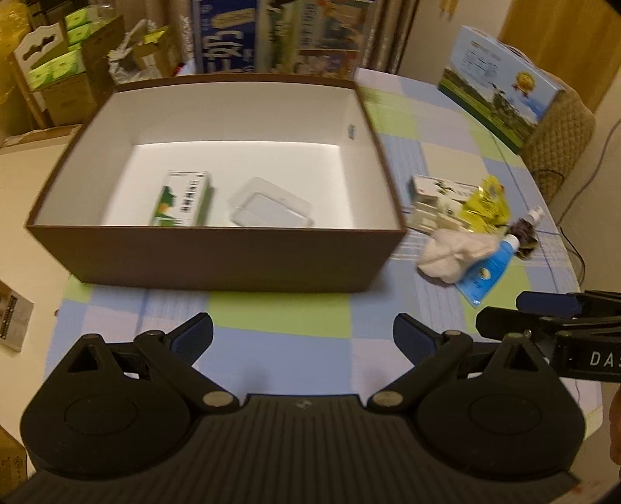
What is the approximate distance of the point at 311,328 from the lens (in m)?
0.282

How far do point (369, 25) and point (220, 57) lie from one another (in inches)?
9.71

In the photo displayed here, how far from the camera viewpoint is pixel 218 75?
1.033 ft

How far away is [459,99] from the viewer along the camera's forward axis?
1.905ft

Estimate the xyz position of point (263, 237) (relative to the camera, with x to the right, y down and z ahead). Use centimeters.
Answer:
(-2.8, -0.6, 20.4)

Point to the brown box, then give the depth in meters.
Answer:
(217, 264), 0.237 meters

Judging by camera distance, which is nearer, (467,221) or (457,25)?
(467,221)

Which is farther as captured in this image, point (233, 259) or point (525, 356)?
point (233, 259)

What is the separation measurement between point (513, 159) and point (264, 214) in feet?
1.849

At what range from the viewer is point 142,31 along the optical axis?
80.3 cm

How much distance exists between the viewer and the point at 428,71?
3.230 feet

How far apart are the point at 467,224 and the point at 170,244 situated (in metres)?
0.356

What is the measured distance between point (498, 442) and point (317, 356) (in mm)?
240

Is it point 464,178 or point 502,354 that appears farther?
point 464,178

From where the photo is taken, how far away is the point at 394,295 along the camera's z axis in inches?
12.29

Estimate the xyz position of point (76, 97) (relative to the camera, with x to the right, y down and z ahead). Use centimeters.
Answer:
(-87.1, -57.2, 74.0)

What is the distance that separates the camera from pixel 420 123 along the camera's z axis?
0.511 meters

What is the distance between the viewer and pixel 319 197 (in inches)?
14.71
